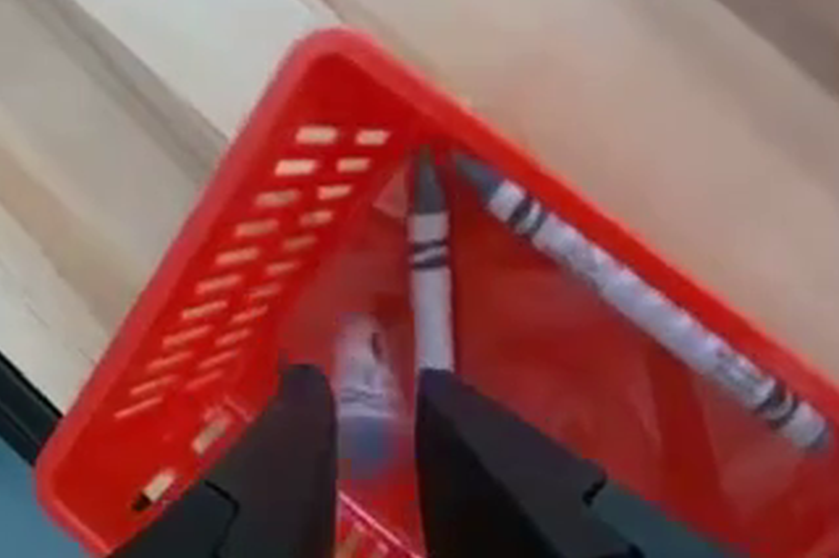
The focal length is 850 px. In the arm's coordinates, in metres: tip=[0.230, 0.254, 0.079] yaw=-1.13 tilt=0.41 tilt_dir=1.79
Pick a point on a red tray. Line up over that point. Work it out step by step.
Red tray: pixel (237, 326)
Where the gripper would land: (507, 248)
Offset right in the image ≈ -0.055 m
Offset up in the image ≈ -0.018 m
Image right, in the arm's axes = (cos(yaw), sin(yaw)) = (cos(-1.13), sin(-1.13)) = (0.427, -0.904)
Image up, in the arm's axes = (-sin(yaw), cos(yaw)) = (0.904, 0.427)
Move = offset right × image right + offset up × image up = -0.055 × (0.427, -0.904) + (-0.018) × (0.904, 0.427) = (-0.040, 0.042) m
Target = tip + move = (0.230, 0.254) + (-0.040, 0.042) = (0.190, 0.296) m
Distance to move = √((-0.040)² + 0.042²) = 0.058 m
Lined up to begin with (within 0.02 m)? 0.058 ≥ 0.02, so no
